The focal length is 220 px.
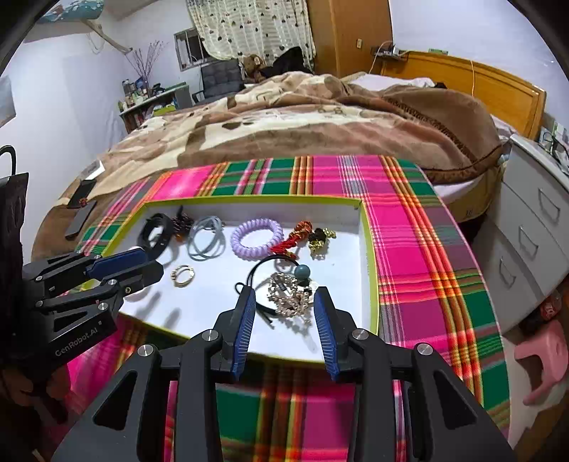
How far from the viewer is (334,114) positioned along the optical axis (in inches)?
28.36

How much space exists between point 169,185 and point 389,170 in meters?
0.38

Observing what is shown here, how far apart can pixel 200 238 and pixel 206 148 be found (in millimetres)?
504

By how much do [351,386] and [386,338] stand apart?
0.04m

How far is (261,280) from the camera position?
18.9cm

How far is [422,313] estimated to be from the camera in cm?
14.6

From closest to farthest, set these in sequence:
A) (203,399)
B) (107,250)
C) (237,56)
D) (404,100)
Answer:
1. (203,399)
2. (107,250)
3. (404,100)
4. (237,56)

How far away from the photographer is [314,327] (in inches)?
6.06

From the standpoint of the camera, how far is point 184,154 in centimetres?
60.5

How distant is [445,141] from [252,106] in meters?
0.85

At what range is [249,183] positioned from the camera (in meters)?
0.31

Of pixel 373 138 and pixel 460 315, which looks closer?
pixel 460 315

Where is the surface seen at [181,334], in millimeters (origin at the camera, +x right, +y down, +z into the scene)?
(-68, 64, 125)

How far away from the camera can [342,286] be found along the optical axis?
17.6cm

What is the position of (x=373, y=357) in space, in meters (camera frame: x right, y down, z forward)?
(0.032, 0.041, 0.064)

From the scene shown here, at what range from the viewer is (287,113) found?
0.76m

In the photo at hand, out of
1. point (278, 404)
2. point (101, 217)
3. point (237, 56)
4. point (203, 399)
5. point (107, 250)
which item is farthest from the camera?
point (237, 56)

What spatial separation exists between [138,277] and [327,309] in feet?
0.44

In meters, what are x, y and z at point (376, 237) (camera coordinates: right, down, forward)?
(0.095, -0.001, 0.210)

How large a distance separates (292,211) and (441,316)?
0.18 m

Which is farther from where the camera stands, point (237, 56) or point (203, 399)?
point (237, 56)

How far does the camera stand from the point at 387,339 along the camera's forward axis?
138 millimetres
